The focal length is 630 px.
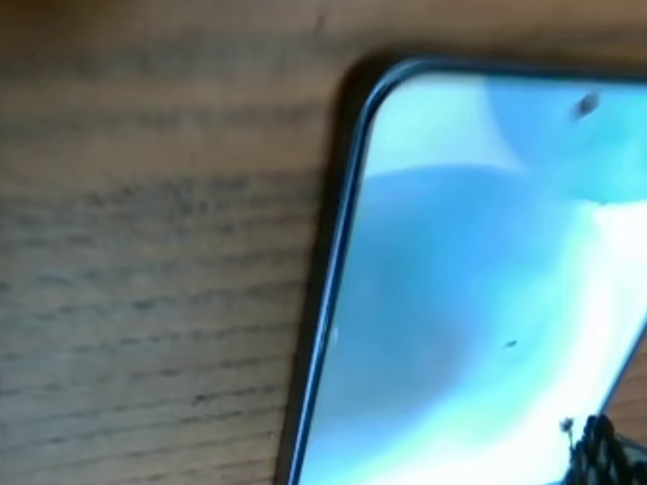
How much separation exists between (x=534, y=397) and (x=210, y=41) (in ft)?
0.324

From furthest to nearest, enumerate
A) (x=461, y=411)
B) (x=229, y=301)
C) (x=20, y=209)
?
(x=461, y=411) > (x=229, y=301) > (x=20, y=209)

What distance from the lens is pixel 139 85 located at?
3.24 inches

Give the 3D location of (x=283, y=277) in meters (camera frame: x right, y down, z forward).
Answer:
(-0.007, 0.006, 0.107)

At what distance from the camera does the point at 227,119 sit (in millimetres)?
89

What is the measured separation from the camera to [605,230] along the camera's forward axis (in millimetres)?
115

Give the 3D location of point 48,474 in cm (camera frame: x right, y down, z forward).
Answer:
(-5.1, 4.3, 11.2)

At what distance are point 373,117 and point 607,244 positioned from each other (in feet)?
0.185

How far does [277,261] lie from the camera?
10.5cm

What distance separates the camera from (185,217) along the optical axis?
95mm

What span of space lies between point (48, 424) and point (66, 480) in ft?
0.049

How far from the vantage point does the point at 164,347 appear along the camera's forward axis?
10.6 cm

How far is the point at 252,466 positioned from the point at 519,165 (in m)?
0.080

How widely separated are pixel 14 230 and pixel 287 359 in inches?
2.11

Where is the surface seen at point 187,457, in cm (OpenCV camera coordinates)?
(-2.7, 4.2, 12.2)

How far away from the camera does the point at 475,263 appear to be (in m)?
0.108

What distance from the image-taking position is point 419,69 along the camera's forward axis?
0.088 meters

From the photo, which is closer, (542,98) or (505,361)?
(542,98)

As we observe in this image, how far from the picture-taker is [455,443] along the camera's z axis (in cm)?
13.4

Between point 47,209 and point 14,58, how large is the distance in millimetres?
22

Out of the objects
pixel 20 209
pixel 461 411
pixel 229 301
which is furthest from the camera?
pixel 461 411

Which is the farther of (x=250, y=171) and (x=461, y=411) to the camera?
(x=461, y=411)
